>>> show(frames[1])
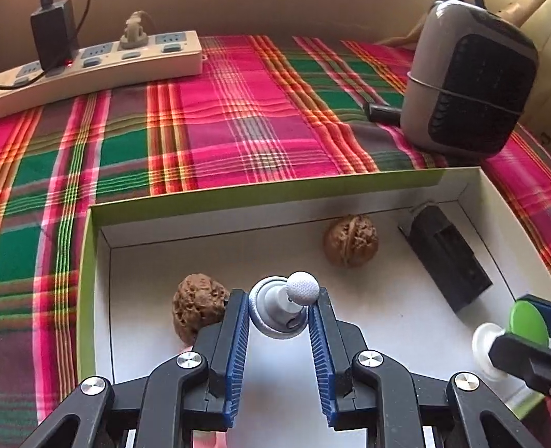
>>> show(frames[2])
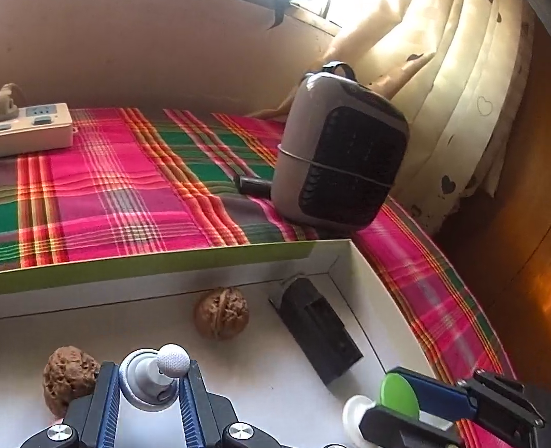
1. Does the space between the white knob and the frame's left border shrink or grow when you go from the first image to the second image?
Shrink.
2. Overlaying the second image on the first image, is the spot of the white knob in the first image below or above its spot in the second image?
Above.
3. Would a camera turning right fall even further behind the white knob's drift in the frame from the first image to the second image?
Yes.
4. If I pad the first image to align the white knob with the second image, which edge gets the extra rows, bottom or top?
Top.
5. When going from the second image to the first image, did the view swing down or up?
Down.
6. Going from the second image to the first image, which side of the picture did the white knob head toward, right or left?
Right.
